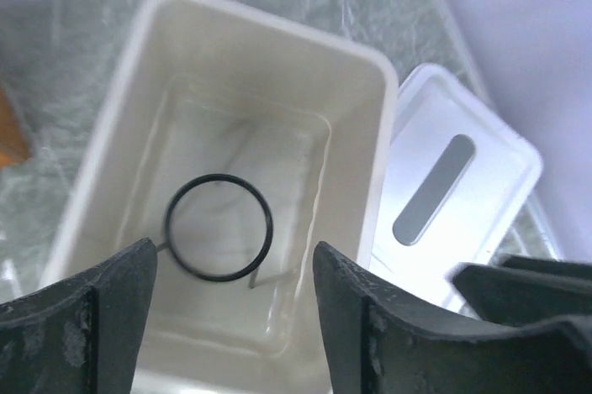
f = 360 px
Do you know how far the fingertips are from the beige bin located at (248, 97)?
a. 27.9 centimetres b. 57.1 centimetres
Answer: a. 27.9 centimetres
